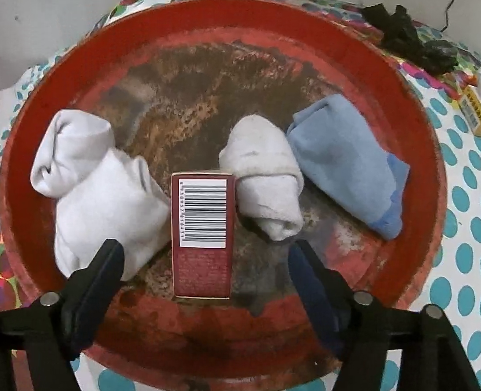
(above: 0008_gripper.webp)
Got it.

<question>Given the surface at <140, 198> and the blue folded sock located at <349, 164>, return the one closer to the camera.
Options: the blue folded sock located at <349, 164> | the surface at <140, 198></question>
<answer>the surface at <140, 198></answer>
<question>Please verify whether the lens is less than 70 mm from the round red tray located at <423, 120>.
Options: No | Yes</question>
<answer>No</answer>
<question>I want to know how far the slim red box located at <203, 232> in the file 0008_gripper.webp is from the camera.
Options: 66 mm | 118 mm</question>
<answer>118 mm</answer>
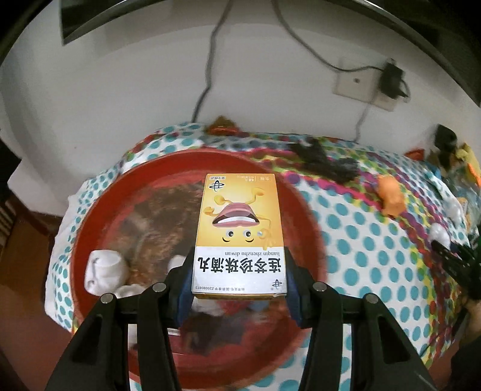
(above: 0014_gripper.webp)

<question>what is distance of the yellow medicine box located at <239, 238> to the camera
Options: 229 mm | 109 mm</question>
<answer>109 mm</answer>
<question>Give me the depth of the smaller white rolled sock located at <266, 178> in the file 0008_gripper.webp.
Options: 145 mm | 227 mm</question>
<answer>145 mm</answer>
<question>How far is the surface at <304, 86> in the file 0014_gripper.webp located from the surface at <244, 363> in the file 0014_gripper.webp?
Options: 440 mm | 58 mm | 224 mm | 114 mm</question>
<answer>440 mm</answer>
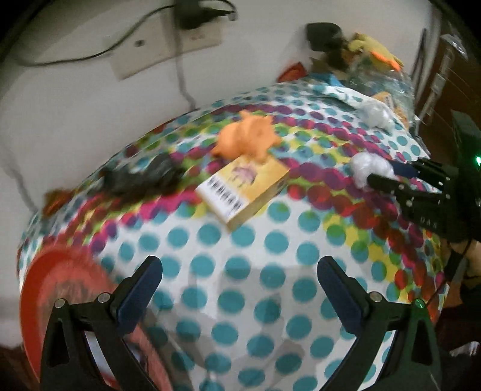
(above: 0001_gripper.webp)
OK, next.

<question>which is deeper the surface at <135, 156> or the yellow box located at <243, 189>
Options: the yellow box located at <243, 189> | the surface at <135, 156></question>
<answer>the surface at <135, 156></answer>
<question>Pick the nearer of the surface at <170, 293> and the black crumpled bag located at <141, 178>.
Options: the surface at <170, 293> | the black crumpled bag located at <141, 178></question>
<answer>the surface at <170, 293></answer>
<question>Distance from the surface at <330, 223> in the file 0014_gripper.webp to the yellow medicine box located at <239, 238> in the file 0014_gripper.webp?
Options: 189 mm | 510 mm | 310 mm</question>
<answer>189 mm</answer>
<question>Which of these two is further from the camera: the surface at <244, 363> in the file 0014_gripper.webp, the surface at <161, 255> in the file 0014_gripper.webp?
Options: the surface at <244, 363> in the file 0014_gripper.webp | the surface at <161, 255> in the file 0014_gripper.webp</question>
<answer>the surface at <161, 255> in the file 0014_gripper.webp</answer>
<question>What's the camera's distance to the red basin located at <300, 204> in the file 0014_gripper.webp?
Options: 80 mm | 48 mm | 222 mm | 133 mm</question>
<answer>222 mm</answer>
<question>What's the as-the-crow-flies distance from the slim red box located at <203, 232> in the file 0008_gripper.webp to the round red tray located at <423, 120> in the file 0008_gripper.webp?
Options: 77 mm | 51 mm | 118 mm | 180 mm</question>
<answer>180 mm</answer>
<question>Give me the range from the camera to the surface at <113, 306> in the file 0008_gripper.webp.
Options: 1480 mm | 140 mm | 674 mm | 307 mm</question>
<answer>140 mm</answer>
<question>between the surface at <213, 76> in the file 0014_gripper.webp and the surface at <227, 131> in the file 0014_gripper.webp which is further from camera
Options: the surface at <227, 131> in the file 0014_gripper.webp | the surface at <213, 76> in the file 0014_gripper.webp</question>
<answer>the surface at <227, 131> in the file 0014_gripper.webp</answer>
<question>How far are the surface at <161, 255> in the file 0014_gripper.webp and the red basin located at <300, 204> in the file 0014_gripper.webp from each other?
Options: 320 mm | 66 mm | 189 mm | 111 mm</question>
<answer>189 mm</answer>
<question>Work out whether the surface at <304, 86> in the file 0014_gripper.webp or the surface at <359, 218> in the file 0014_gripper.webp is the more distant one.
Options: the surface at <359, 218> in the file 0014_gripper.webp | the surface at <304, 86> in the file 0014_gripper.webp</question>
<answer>the surface at <304, 86> in the file 0014_gripper.webp</answer>
